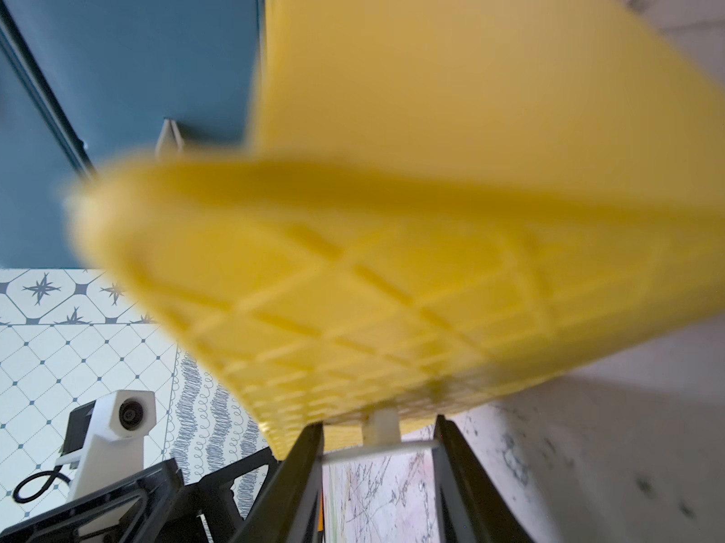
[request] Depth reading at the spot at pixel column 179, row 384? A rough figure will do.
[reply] 58 cm.
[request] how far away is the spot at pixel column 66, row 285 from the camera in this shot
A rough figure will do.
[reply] 58 cm.
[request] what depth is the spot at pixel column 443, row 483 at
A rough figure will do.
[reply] 8 cm.
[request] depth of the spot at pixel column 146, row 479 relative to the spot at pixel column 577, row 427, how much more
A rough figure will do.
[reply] 8 cm.
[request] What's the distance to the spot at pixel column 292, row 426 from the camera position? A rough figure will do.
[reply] 9 cm.
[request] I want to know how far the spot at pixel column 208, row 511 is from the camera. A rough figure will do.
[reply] 24 cm.
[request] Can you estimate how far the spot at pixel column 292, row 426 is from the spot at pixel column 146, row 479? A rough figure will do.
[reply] 12 cm.
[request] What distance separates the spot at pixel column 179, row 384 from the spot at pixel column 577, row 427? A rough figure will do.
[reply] 66 cm.
